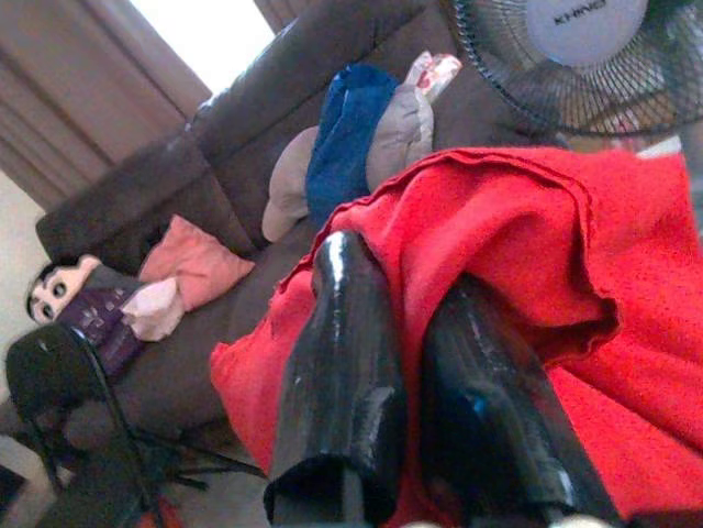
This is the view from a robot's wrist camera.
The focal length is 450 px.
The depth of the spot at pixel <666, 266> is 0.097 metres.
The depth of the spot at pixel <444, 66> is 1.036 metres.
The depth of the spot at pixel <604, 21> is 0.391 metres.
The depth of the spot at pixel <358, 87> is 0.964 metres.
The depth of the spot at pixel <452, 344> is 0.061 metres.
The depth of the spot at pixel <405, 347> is 0.068 metres.
